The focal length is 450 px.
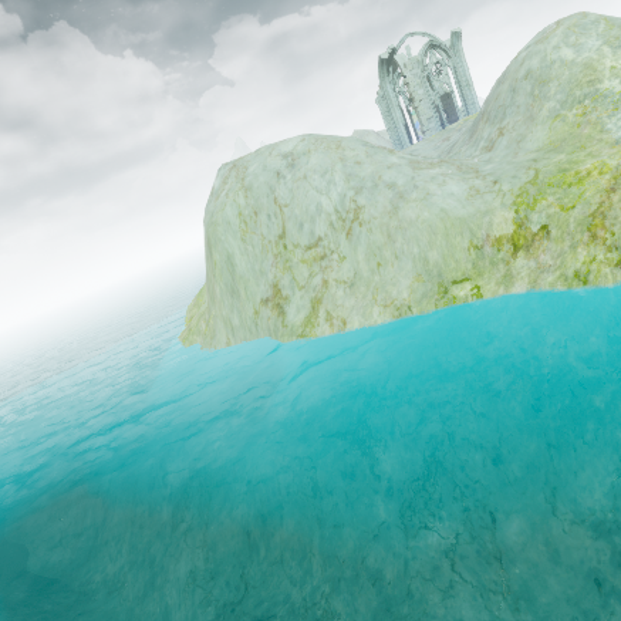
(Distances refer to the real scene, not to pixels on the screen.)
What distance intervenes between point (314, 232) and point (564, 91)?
453 inches

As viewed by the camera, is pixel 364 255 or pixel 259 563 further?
pixel 364 255

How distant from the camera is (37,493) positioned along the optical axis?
26326 mm

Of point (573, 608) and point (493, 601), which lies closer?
point (573, 608)

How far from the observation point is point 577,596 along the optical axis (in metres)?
10.2

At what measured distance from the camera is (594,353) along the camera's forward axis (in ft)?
39.9

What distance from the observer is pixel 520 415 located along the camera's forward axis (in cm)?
1261

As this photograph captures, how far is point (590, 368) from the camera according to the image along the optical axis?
12.1 metres

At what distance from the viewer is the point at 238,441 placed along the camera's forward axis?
1853 centimetres

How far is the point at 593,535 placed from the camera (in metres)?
10.7

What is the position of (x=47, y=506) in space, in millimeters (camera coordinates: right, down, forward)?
(-14539, 10866, 25797)

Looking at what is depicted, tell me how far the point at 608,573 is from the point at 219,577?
12243 millimetres

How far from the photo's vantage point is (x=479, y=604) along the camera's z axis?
10.9 m

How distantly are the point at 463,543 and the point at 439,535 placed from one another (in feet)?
2.10

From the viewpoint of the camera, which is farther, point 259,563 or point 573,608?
point 259,563

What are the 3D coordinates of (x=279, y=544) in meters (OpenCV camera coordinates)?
(-1.03, 7.92, 15.45)

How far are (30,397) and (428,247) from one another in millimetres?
46934

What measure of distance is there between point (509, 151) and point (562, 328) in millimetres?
9627

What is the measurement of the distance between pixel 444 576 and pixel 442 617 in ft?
3.21

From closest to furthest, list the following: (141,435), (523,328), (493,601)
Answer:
1. (493,601)
2. (523,328)
3. (141,435)

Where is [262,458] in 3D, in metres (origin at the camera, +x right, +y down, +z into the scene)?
(-1.71, 5.32, 16.50)

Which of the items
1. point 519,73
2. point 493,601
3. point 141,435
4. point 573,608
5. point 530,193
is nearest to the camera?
point 573,608

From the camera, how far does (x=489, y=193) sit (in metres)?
16.5
